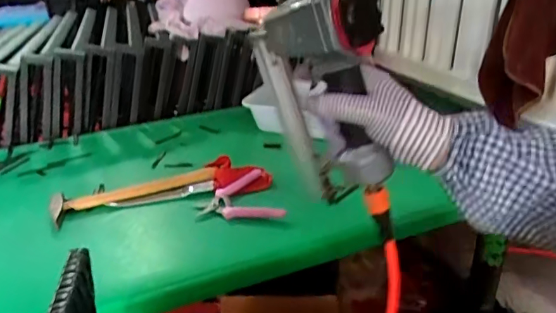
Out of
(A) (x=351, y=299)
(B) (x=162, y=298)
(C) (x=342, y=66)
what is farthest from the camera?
(A) (x=351, y=299)

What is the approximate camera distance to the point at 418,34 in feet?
4.037

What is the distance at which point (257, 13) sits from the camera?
3.325 ft

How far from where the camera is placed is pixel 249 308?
0.876 metres

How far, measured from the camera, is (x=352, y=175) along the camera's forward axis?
47.9 cm

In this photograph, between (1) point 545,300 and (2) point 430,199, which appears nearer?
(2) point 430,199

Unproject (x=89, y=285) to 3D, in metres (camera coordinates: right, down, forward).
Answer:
(-0.176, 0.120, 0.432)

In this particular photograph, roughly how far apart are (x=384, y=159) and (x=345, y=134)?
0.150 feet

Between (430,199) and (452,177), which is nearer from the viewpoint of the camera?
(452,177)

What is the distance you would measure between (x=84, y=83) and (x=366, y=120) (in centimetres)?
77.2

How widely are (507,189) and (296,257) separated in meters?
0.314

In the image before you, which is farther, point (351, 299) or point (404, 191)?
point (351, 299)

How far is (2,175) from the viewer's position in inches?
33.25

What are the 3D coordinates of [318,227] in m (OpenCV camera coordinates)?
(0.057, 0.099, 0.647)

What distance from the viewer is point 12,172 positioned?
855 millimetres

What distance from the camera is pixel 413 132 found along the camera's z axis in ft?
1.404

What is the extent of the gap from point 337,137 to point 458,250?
766 mm

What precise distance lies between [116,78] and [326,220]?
0.612 m

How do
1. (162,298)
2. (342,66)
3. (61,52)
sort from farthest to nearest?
(61,52) > (162,298) > (342,66)

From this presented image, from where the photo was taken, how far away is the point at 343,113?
1.417 ft

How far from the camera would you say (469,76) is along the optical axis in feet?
3.303

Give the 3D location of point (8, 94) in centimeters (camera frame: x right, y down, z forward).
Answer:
(-54.1, -12.5, 92.8)

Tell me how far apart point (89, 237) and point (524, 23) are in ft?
2.534
